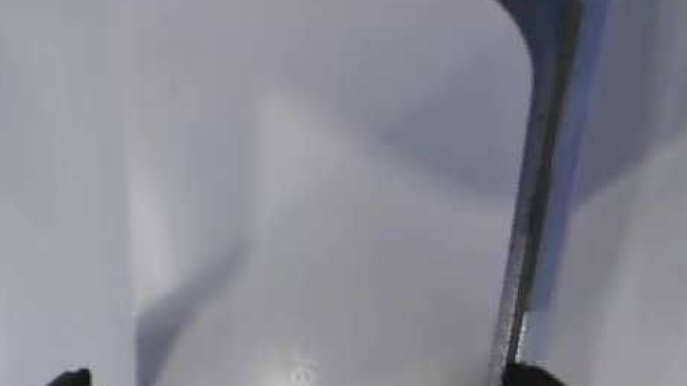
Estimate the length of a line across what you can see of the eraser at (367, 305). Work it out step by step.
Physical span ≈ 6.0 cm
Endpoints: (134, 275), (495, 322)
Span in pixels = √((495 − 134)² + (322 − 275)²) = 364 px
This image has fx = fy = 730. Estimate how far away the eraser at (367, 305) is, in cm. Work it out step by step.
Distance from the camera = focal length × physical span ÷ span in pixels = 730 × 6.0 ÷ 364 = 12.0 cm
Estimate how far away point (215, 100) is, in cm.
11.2
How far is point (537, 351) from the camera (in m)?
0.158
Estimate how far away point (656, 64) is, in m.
0.138
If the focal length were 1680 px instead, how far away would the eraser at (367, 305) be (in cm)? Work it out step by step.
Distance from the camera = focal length × physical span ÷ span in pixels = 1680 × 6.0 ÷ 364 = 27.7 cm
